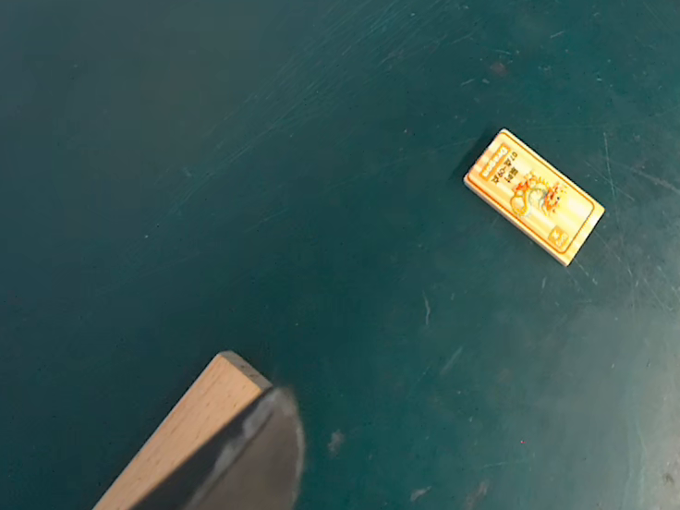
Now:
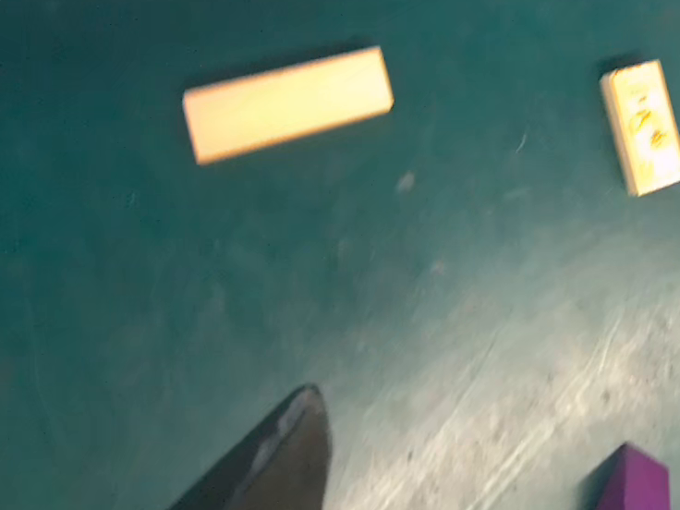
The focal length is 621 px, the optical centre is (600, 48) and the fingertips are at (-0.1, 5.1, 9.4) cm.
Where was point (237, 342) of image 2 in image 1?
out of view
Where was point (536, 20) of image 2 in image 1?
[371, 185]
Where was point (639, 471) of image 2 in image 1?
out of view
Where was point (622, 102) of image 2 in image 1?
[493, 192]
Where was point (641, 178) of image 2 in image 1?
[560, 247]
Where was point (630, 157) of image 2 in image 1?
[538, 235]
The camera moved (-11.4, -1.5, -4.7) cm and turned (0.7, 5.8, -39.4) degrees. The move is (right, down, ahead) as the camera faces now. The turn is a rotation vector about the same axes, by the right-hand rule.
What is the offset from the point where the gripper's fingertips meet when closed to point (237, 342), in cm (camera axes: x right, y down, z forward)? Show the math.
Same point in image 1: out of view, so can't triangulate
Depth by eye ≈ 24.6 cm
Right of the camera ≈ -14.4 cm
Down from the camera ≈ 10.8 cm
Offset = (right, down, depth) − fingertips = (-14.4, 10.8, 24.6) − (-0.1, 5.1, 9.4) = (-14.3, 5.7, 15.2) cm
Would the fingertips close on that exact spot? no
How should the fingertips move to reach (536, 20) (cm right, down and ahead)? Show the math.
Same point in image 1: (371, 185)
Lens distortion: small
Corrected for the turn = (371, 185) rotated by (-0.7, -5.8, 39.4) degrees = (261, -8)
Parallax in x = 261 − 536 = -275 px
Pixels from centre = 261 − 600 = -339 px
Depth = (focal length × move right − pixels from centre × move ahead) ÷ parallax = (621 × (-11.4) − (-339) × (-4.7)) ÷ (-275) = (-7079.4 − 1593.3) ÷ (-275) = -8672.7 ÷ (-275) = 31.5 cm
Right of the camera = (x − centre x) × depth ÷ focal length = (536 − 600) × 31.5 ÷ 621 = -3.2 cm
Down from the camera = (y − centre y) × depth ÷ focal length = (20 − 48) × 31.5 ÷ 621 = -1.4 cm
Offset = (right, down, depth) − fingertips = (-3.2, -1.4, 31.5) − (-0.1, 5.1, 9.4) = (-3.1, -6.5, 22.1) cm
Would the fingertips close on that exact spot? no
